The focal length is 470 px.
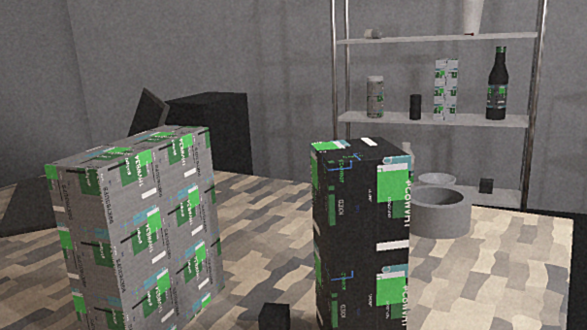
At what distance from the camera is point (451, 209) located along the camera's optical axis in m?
0.665

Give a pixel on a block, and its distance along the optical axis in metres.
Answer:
(275, 321), 0.468 metres

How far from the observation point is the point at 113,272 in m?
0.406

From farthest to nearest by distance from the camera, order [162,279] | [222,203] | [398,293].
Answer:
[222,203] → [162,279] → [398,293]

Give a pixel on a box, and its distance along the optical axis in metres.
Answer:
[361, 247], 0.405 metres

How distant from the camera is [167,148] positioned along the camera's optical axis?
1.505 ft

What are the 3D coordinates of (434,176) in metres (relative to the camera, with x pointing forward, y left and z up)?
(1.777, -0.524, -0.043)

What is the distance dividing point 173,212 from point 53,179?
115 mm

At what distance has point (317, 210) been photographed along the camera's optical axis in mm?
440

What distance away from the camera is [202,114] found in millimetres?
2841

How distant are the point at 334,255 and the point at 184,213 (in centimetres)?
17.5

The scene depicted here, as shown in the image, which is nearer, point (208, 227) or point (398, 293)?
point (398, 293)

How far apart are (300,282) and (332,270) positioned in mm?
185

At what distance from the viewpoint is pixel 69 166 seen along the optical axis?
39.2 cm

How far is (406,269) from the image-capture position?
0.418 metres

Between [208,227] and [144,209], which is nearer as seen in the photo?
[144,209]

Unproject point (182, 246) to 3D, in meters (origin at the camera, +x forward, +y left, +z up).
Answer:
(0.492, 0.116, -0.085)

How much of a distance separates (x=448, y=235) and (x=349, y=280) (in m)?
0.315

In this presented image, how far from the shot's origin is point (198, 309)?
526 mm
